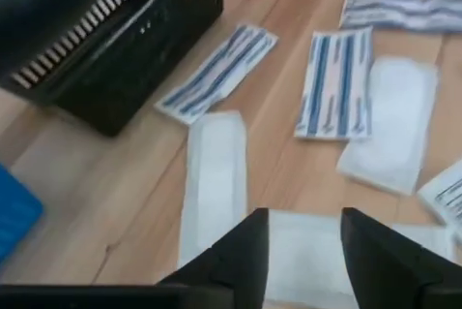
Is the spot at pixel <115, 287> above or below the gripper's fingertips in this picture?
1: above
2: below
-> 2
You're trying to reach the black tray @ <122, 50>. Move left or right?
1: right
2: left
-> 2
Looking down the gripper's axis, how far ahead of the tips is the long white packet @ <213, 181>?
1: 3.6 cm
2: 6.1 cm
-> 2
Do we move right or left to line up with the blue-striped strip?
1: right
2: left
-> 2
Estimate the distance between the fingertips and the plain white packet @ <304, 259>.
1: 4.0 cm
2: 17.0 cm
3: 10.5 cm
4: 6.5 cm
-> 1
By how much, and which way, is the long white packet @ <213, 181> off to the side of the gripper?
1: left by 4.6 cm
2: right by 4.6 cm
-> 1
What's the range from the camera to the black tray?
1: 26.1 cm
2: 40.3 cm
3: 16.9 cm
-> 3
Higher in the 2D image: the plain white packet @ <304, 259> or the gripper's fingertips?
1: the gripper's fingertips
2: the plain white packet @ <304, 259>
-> 1
